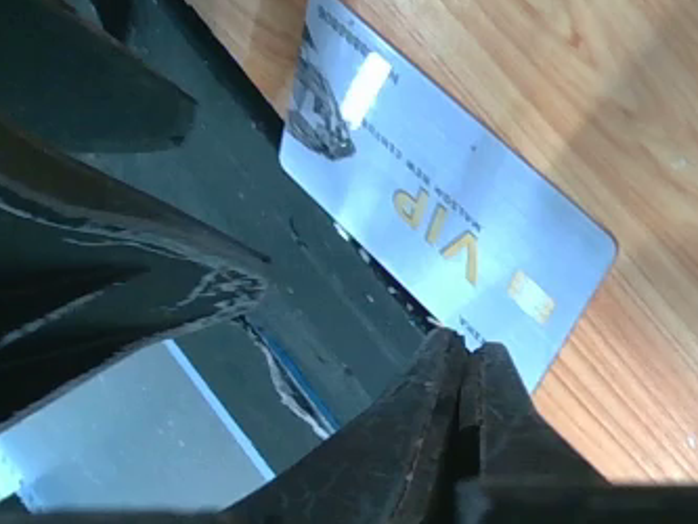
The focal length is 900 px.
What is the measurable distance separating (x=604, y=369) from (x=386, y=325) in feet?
0.221

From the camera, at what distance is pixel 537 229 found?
0.171m

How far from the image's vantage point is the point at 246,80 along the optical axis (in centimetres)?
23.0

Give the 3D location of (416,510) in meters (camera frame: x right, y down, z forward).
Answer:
(0.006, 0.021, 0.078)

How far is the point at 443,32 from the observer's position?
168 millimetres

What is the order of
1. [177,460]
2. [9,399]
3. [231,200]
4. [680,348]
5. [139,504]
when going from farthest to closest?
[139,504] > [177,460] > [231,200] > [9,399] > [680,348]

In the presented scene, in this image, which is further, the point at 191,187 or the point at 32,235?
the point at 191,187

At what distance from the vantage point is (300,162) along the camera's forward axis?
22.2cm

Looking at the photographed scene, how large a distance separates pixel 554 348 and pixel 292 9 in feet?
0.304

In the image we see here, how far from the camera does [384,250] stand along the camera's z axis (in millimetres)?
212

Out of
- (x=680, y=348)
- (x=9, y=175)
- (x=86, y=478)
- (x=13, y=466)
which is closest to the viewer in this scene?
(x=9, y=175)

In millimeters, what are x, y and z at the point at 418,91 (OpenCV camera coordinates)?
(14, -34, 180)

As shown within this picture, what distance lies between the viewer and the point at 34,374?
0.181 metres

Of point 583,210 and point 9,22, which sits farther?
point 9,22

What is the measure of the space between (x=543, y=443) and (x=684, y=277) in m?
0.068

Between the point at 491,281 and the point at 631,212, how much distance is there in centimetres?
4.3

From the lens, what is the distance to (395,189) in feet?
0.652

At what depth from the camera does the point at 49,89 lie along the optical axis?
0.206 meters

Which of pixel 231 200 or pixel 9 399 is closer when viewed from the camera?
pixel 9 399

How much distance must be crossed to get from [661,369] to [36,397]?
11.7cm

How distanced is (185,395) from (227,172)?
0.117 meters

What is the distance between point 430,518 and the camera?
0.077 meters

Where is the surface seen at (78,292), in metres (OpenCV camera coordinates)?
(-0.047, 0.005, 0.170)
